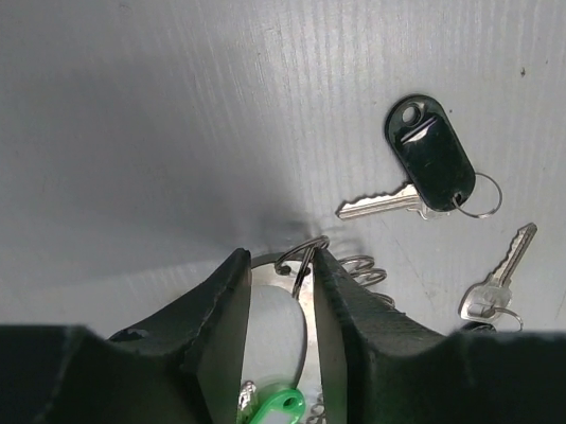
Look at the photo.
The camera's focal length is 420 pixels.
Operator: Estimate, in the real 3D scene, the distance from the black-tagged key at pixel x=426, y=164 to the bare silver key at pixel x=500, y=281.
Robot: 3.1 in
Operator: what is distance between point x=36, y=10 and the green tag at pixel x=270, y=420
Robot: 7.1 in
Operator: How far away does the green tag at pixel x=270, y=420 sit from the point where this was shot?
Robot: 7.5 in
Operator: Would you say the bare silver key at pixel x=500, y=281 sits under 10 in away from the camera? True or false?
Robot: true
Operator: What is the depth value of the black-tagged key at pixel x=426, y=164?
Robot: 6.0 in
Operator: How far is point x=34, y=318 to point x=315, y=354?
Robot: 4.4 in
